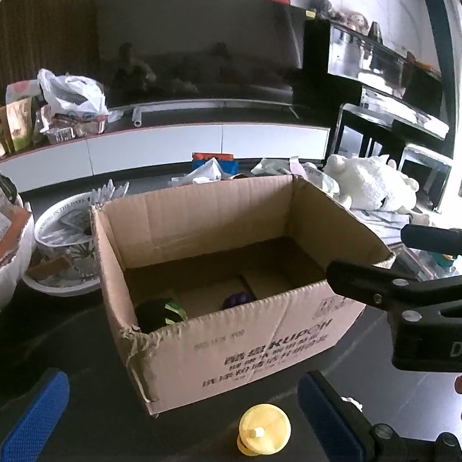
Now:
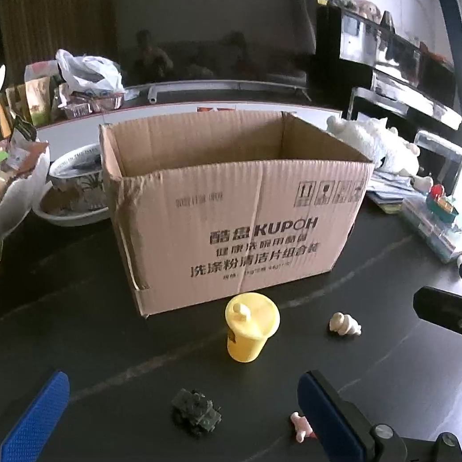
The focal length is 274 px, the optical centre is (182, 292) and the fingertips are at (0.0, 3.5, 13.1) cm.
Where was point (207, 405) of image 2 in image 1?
out of view
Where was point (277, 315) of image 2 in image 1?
[288, 426]
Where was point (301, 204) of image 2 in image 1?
[320, 314]
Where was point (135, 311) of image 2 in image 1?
[142, 407]
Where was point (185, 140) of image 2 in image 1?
[189, 216]
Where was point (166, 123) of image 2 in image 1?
[167, 199]
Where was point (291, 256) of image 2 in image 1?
[300, 350]
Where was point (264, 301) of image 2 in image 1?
[276, 414]
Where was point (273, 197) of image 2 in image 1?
[294, 318]
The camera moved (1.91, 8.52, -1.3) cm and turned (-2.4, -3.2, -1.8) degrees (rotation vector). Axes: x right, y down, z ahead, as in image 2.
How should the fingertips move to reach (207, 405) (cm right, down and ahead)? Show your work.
Same point in image 1: out of view, so can't triangulate
Depth by eye ≈ 18.6 cm
Right of the camera ≈ 1.8 cm
Down from the camera ≈ 8.2 cm
Offset = (right, down, depth) − fingertips = (1.8, 8.2, 18.6) − (0.0, 3.5, 13.1) = (1.8, 4.7, 5.5) cm
Between the fingers? no
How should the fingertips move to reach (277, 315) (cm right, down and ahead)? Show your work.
Same point in image 1: (288, 426)
Lens distortion: too large to triangulate
Depth by eye ≈ 20.0 cm
Right of the camera ≈ 7.2 cm
Down from the camera ≈ 1.8 cm
Offset = (right, down, depth) − fingertips = (7.2, 1.8, 20.0) − (0.0, 3.5, 13.1) = (7.2, -1.7, 6.9) cm
Between the fingers? no
